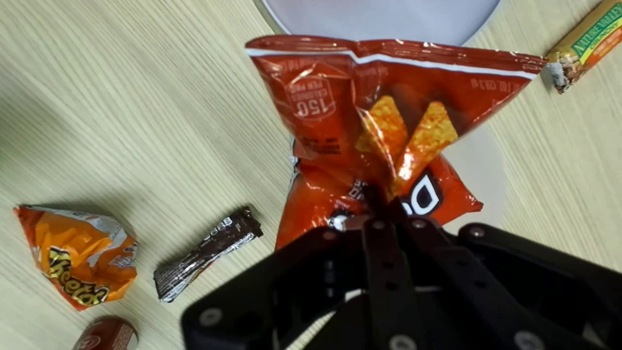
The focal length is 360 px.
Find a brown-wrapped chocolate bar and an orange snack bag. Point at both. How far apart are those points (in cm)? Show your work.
Brown-wrapped chocolate bar: pixel (236, 231), depth ~ 36.5 cm
Orange snack bag: pixel (83, 248), depth ~ 31.1 cm
Offset in the image plane ~ 12.2 cm
Depth offset = 36.5 - 31.1 = 5.4 cm
Distance = sqrt(offset in the image plane**2 + depth offset**2) = sqrt(12.2**2 + 5.4**2) = 13.3 cm
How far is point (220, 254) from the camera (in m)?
0.367
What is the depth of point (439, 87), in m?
0.131
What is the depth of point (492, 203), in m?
0.430
